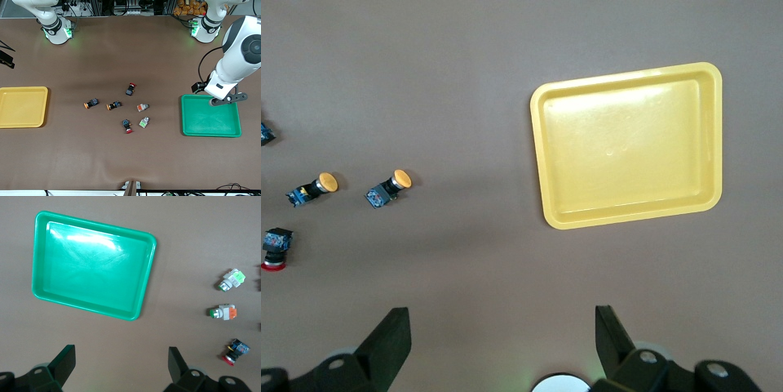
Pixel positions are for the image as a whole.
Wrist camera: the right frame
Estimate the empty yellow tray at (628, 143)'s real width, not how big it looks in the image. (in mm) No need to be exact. Approximately 337 mm.
